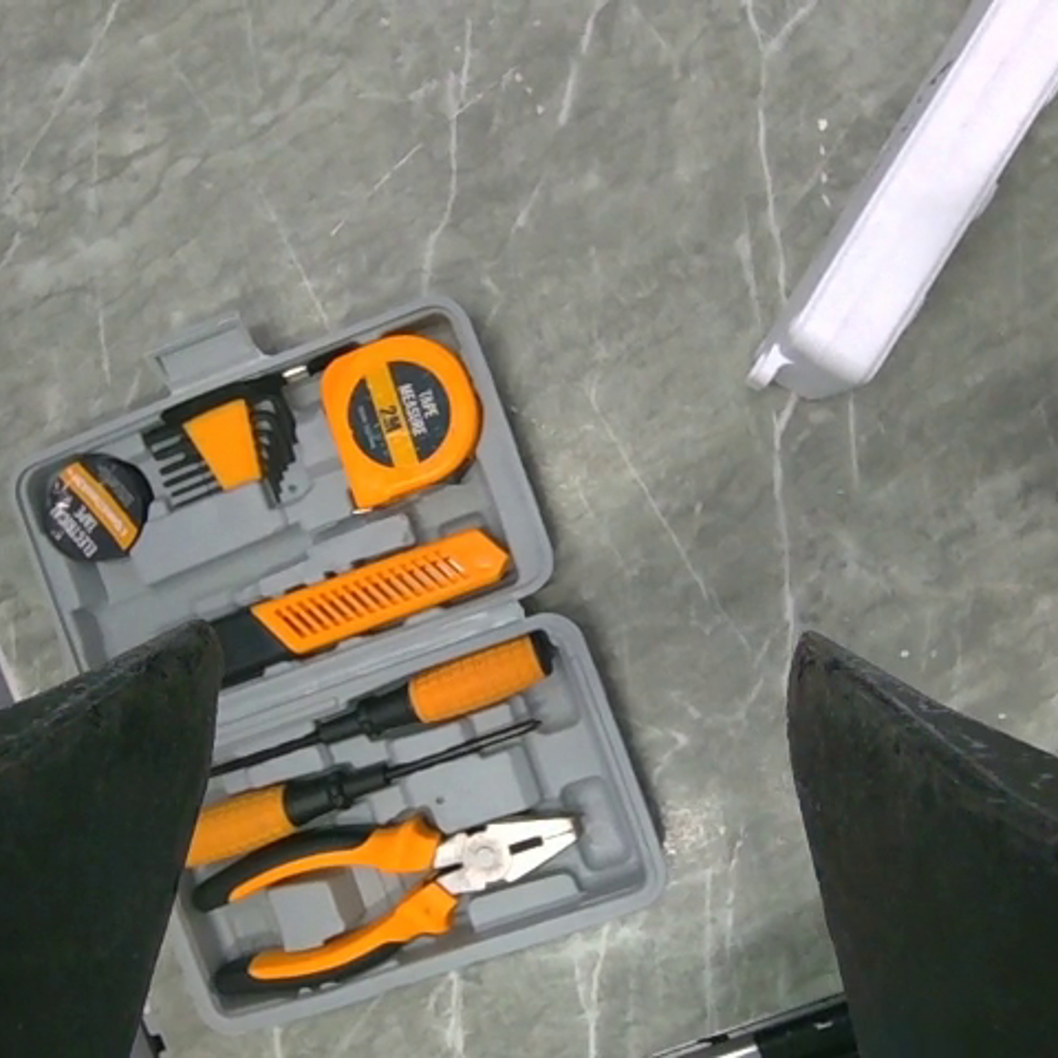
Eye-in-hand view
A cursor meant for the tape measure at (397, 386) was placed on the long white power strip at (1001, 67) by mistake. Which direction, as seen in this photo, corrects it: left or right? left
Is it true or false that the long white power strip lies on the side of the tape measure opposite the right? false
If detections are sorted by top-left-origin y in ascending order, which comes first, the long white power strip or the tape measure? the long white power strip
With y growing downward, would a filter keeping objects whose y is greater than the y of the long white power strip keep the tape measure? yes
